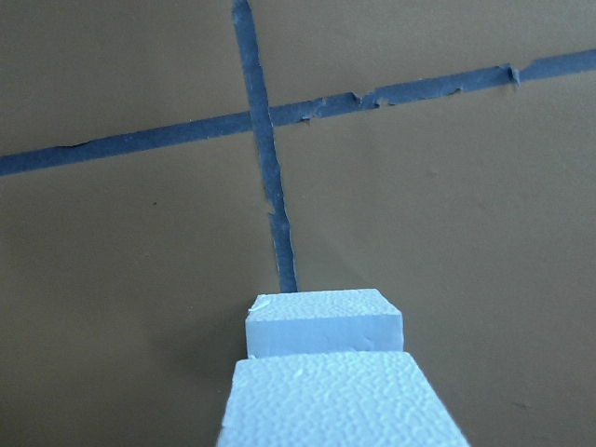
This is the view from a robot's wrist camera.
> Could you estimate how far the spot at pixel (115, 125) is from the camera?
approx. 21.9 cm
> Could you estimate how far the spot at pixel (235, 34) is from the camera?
approx. 21.7 cm
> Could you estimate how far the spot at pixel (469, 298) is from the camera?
approx. 21.7 cm
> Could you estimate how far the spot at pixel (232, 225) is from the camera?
approx. 21.9 cm
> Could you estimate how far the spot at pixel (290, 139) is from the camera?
approx. 21.7 cm
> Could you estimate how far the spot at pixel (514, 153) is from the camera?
approx. 21.5 cm
